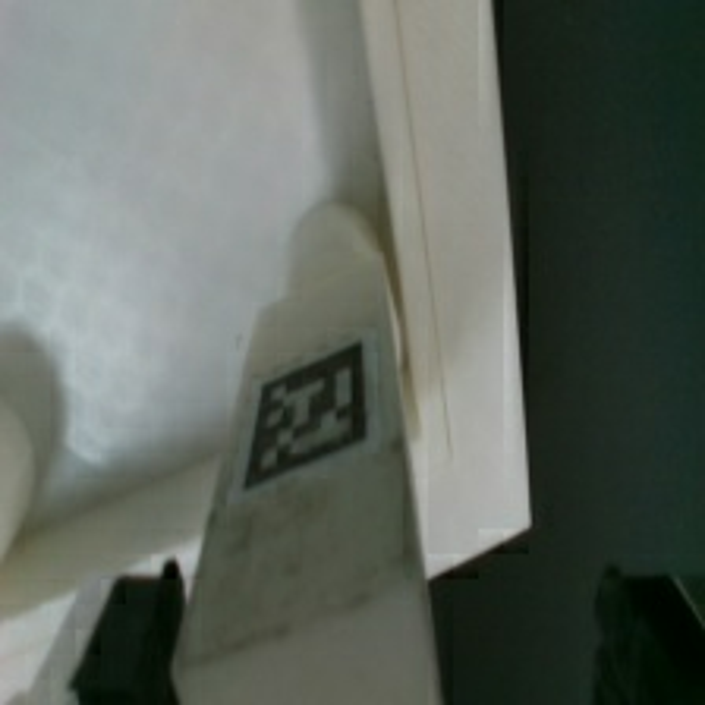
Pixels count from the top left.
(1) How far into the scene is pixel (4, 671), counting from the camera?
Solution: ~14.3 centimetres
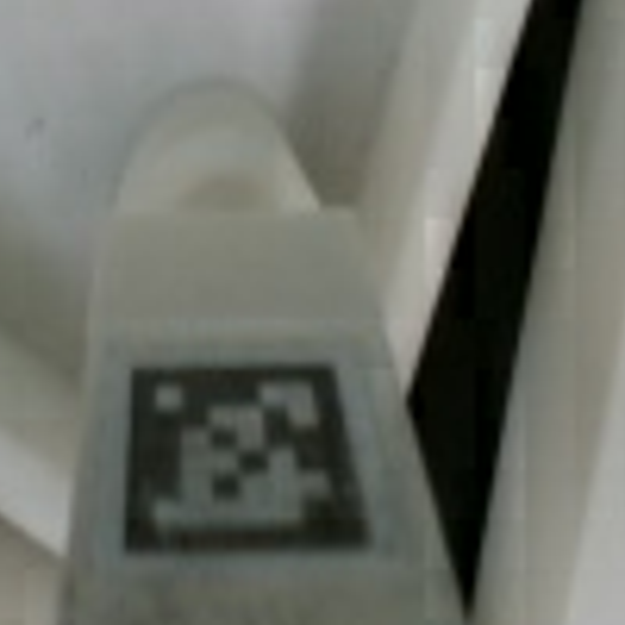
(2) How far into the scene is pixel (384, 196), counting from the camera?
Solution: ~14.9 centimetres
